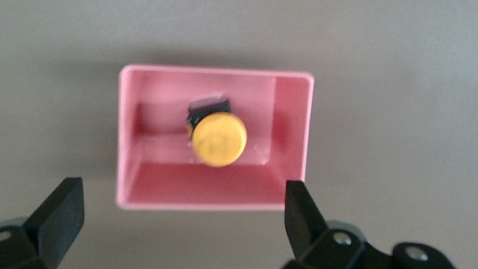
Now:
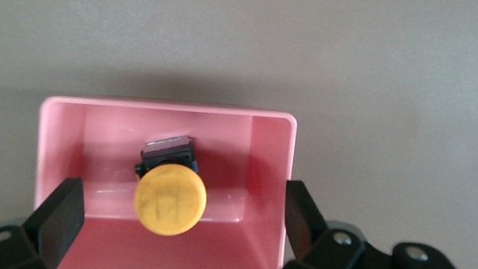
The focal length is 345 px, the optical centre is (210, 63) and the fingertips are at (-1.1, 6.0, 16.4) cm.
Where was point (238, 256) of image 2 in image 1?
[267, 186]
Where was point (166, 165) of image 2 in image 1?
[215, 113]
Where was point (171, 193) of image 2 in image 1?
[220, 134]
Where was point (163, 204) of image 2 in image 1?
[214, 142]
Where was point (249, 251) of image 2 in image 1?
[275, 183]
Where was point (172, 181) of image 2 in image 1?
[221, 124]
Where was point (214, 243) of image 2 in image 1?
[247, 177]
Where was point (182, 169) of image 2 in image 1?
[228, 115]
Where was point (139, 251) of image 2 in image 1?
[192, 184]
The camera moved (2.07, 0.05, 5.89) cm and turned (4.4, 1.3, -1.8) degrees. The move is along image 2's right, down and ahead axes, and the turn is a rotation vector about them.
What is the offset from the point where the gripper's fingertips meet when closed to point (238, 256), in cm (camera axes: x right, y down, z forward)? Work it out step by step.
Match in image 1: (267, 186)
Lens distortion: small
Corrected for the turn = (267, 186) rotated by (-4.4, -1.3, 1.8) degrees = (256, 218)
Parallax in y = 218 - 256 = -38 px
Pixels from centre = 218 - 63 = 155 px
Depth = (focal length * move down - pixels from centre * move ahead) / parallax = (345 * 0.05 - 155 * 5.89) / (-38) = (17.25 - 912.95) / (-38) = -895.7 / (-38) = 23.6 cm
Right of the camera = (x - centre x) * depth / focal length = (238 - 210) * 23.6 / 345 = 1.9 cm
Down from the camera = (y - centre y) * depth / focal length = (256 - 63) * 23.6 / 345 = 13.2 cm
From the fingertips = (right, down, depth) - fingertips = (1.9, 13.2, 23.6) - (-1.1, 6.0, 16.4) = (3.0, 7.2, 7.2) cm
Between the fingers? no
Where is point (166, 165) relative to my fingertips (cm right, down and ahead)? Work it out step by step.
Match in image 1: (215, 113)
Lens distortion: small
Corrected for the turn = (215, 113) rotated by (-4.4, -1.3, 1.8) degrees = (205, 140)
Parallax in x = 205 - 166 = 39 px
Pixels from centre = 205 - 210 = -5 px
Depth = (focal length * move right - pixels from centre * move ahead) / parallax = (345 * 2.07 - (-5) * 5.89) / 39 = (714.15 - (-29.45)) / 39 = 743.6 / 39 = 19.1 cm
Right of the camera = (x - centre x) * depth / focal length = (166 - 210) * 19.1 / 345 = -2.4 cm
Down from the camera = (y - centre y) * depth / focal length = (165 - 63) * 19.1 / 345 = 5.6 cm
From the fingertips = (right, down, depth) - fingertips = (-2.4, 5.6, 19.1) - (-1.1, 6.0, 16.4) = (-1.3, -0.4, 2.7) cm
Between the fingers? no
